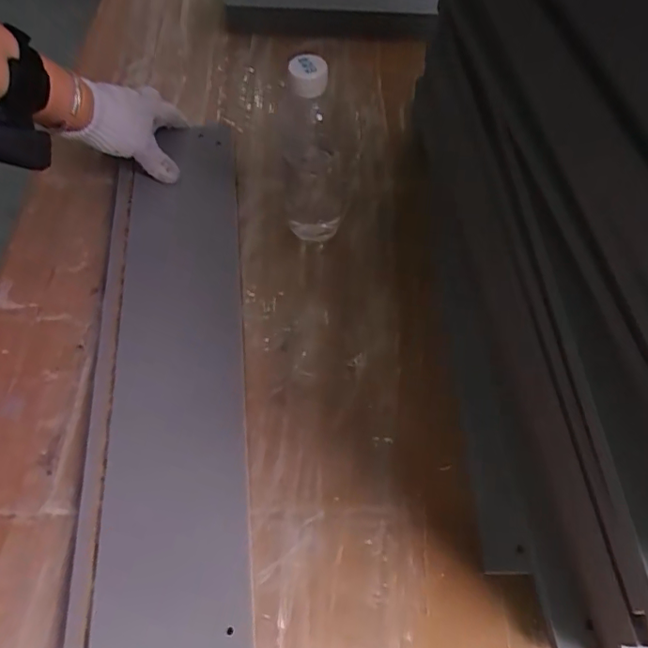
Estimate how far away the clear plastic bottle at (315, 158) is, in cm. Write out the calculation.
Edges: (304, 52), (318, 242)
Actual span ~ 17.3 cm
Span in pixels = sqrt((318 - 304)**2 + (242 - 52)**2) = 191 px
Focal length ~ 530 px
Distance = focal length * actual span / span in pixels = 530 * 17.3 / 191 = 48.0 cm
